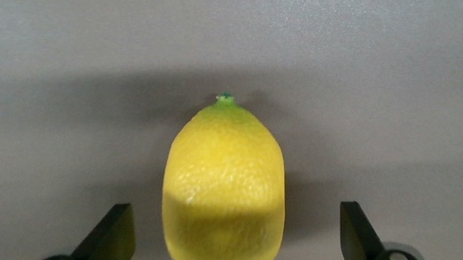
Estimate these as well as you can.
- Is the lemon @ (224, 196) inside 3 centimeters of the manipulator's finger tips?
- Yes.
